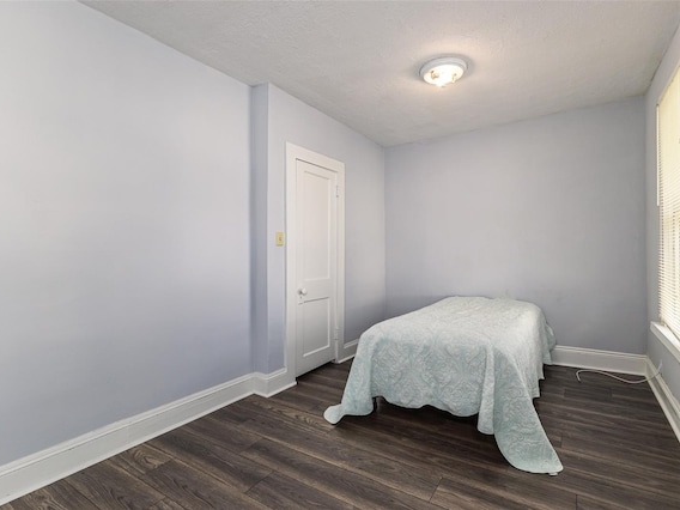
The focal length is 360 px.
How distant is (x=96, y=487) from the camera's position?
72.1 inches

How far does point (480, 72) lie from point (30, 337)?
128 inches

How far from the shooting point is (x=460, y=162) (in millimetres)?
4037

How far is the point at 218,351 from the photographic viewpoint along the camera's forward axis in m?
2.76

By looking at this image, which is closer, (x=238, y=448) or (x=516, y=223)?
(x=238, y=448)

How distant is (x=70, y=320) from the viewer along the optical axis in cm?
199

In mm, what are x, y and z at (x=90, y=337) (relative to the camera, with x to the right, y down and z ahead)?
(-1380, 455, 2064)

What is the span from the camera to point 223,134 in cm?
280

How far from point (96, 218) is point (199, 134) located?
924mm

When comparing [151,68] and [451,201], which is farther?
[451,201]

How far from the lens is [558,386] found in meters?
2.91

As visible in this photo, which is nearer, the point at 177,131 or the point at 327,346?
the point at 177,131

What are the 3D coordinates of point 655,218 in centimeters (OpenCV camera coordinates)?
(246, -28, 270)

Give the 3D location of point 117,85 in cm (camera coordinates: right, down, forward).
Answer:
(-131, -100, 219)

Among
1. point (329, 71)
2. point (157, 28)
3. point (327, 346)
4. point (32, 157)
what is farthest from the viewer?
point (327, 346)

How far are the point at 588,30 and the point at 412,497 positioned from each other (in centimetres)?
282

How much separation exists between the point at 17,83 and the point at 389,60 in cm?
212

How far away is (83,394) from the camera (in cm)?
204

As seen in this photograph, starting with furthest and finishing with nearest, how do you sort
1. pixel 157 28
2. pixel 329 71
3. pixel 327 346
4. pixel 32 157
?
pixel 327 346, pixel 329 71, pixel 157 28, pixel 32 157

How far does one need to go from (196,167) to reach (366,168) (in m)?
2.18

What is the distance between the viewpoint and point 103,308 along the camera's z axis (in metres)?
2.12

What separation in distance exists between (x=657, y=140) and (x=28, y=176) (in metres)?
3.99

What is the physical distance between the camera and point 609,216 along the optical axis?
324 cm
